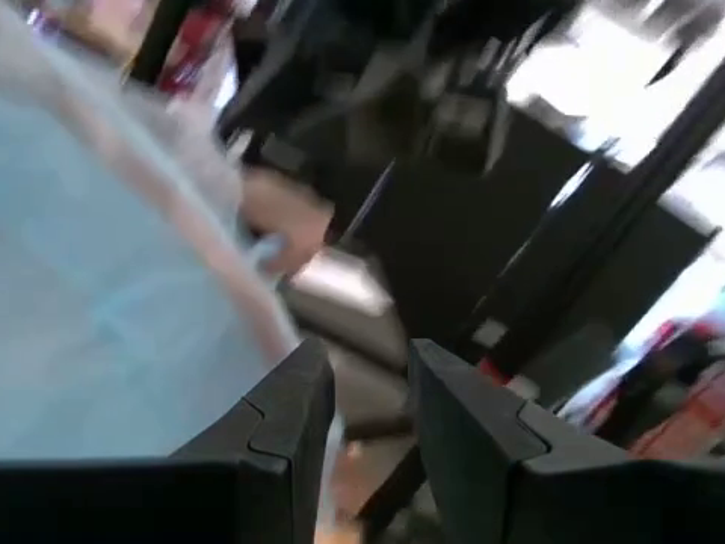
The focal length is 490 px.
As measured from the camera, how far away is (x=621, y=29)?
3.198m

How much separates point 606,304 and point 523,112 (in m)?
1.259

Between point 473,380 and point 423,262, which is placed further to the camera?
point 423,262

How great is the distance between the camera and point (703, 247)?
9.206ft

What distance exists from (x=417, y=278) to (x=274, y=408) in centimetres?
252.2

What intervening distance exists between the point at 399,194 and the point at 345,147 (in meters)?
2.196

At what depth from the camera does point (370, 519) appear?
714 mm

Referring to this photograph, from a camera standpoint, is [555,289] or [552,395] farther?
[552,395]

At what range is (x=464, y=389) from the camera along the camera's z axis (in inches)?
3.15

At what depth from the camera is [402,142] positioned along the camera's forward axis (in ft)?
0.891

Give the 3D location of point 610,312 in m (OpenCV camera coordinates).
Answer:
(1.425, 0.231, 2.911)

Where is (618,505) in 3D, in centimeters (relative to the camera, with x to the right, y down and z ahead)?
(2.2, 2.0, 4.3)

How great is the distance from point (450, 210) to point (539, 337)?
1.899 meters

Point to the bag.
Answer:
(38, 272)

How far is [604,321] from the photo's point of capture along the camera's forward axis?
292.6cm

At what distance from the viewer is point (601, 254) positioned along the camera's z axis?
0.591 meters

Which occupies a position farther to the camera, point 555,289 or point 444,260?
point 444,260

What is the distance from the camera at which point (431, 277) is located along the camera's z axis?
258.2 centimetres
